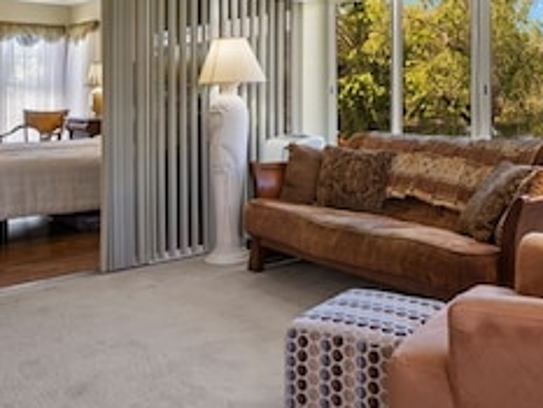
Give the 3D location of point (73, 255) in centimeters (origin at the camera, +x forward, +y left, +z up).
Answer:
(518, 137, -32)

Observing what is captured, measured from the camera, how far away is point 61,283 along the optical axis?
4455mm

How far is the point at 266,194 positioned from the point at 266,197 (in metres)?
0.02

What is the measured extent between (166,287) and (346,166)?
1.31 metres

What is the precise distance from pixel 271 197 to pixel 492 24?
1945 millimetres

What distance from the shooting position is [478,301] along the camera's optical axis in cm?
157

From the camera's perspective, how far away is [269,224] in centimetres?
409

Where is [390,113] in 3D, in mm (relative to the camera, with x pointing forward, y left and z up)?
(4849, -982, 742)

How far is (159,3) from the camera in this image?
15.1 feet

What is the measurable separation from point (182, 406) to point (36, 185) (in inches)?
131

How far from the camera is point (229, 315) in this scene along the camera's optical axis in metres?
3.54

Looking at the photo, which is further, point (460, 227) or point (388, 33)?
point (388, 33)

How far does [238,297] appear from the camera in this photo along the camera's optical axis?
3856 millimetres

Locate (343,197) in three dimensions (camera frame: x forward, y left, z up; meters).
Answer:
(3.96, -0.49, 0.05)

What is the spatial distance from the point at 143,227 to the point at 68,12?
536 centimetres

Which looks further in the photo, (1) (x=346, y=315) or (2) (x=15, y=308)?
(2) (x=15, y=308)

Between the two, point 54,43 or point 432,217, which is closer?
point 432,217

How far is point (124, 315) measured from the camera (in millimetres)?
3684

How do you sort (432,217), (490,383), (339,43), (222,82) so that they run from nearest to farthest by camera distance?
(490,383), (432,217), (222,82), (339,43)

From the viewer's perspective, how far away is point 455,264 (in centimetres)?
279

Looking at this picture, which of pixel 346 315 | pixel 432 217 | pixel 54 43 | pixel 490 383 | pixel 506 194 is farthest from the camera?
pixel 54 43

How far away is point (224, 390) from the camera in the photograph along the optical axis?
2665mm

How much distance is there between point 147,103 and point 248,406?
9.01ft
